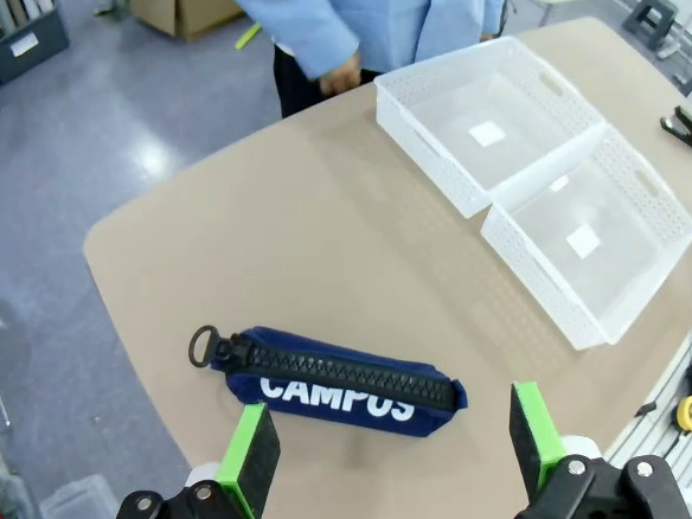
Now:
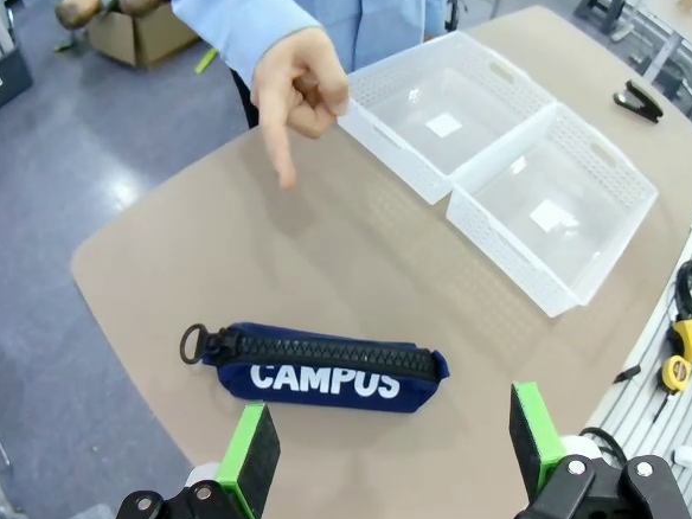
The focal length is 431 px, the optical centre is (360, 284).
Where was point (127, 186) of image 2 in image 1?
[155, 157]
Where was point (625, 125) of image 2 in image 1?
[669, 152]
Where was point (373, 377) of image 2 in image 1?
[388, 401]
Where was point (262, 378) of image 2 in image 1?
[272, 388]
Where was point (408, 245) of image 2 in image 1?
[438, 259]
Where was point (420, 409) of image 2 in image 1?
[432, 434]
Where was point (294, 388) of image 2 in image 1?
[304, 400]
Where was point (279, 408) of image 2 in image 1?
[286, 418]
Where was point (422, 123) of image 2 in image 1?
[464, 130]
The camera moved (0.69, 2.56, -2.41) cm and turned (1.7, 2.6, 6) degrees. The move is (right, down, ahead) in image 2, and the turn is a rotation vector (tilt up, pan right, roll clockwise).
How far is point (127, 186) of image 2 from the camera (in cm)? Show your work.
Match in image 1: (155, 157)
Lens distortion: too large to triangulate
Depth by eye: about 157.4 cm
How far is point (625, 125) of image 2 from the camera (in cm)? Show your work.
Match in image 1: (669, 152)
Lens distortion: too large to triangulate
Depth by eye: about 71.3 cm
